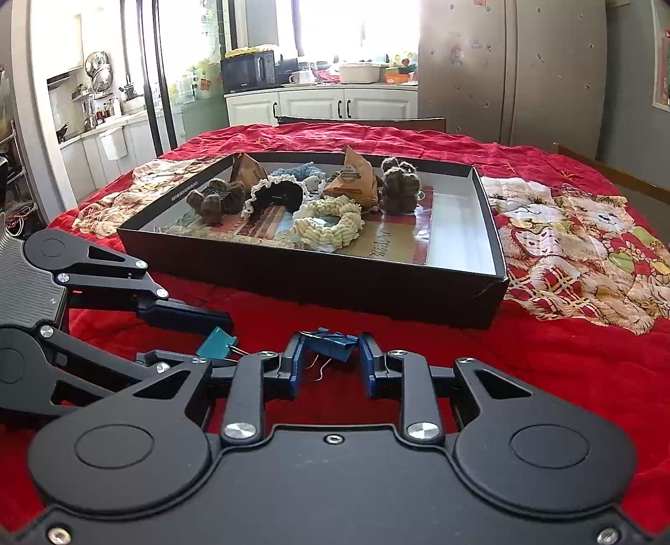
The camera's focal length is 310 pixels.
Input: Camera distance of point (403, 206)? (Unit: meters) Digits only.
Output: 0.294
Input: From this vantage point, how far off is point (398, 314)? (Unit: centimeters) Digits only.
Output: 19.4
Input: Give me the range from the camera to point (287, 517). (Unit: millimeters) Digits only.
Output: 34
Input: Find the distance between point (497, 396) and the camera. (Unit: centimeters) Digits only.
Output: 7.1
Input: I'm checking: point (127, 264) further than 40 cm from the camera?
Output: No.
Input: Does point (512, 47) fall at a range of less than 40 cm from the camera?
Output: No.
